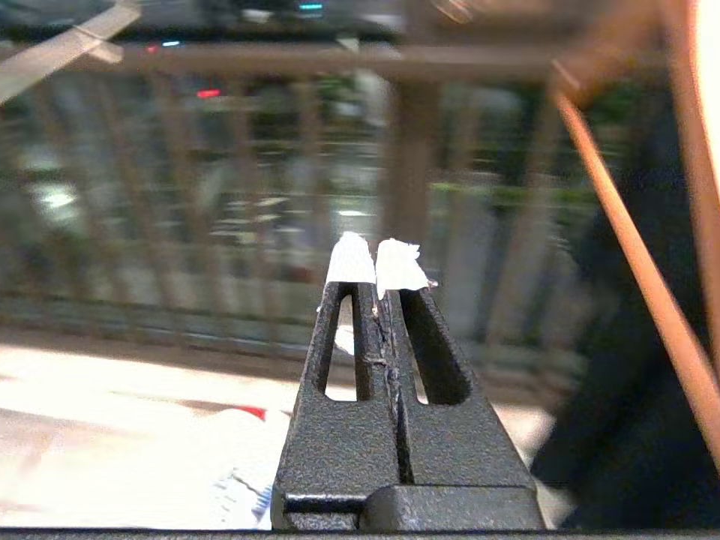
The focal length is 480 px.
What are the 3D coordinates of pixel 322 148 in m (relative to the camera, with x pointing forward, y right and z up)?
(0.862, -0.066, 0.216)

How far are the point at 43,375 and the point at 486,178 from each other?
124.5 centimetres

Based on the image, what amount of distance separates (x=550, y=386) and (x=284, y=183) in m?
0.776

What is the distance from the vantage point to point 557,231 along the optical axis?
0.922 m

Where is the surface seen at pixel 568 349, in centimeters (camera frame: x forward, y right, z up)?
(111.2, 46.1, -17.7)

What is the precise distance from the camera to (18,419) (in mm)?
1465

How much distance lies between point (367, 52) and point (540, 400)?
88.6cm

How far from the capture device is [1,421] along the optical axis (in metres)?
1.475

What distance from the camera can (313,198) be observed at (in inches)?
36.57

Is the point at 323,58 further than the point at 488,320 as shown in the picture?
No

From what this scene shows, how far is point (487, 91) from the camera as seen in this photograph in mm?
754

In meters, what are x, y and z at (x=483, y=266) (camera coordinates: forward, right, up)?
(0.989, 0.244, 0.008)

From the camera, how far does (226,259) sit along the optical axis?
107.2 centimetres

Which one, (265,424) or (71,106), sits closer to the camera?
(71,106)

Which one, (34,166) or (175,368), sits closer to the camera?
(34,166)

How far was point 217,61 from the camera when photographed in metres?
0.753

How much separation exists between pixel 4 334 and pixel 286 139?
109.3 centimetres

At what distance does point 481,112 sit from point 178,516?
0.925 metres

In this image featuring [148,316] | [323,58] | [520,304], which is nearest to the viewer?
[323,58]

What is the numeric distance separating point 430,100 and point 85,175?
2.277 ft

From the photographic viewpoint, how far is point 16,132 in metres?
0.909

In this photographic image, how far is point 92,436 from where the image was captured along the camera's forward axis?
1444 mm

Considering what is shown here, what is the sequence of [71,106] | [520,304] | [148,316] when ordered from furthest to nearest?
[148,316], [520,304], [71,106]
